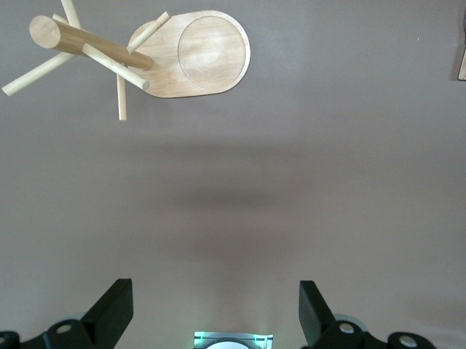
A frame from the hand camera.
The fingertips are 41.0 centimeters off the work surface.
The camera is 54.7 centimeters above the work surface.
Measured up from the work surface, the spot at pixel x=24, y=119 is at 0.0 centimeters.
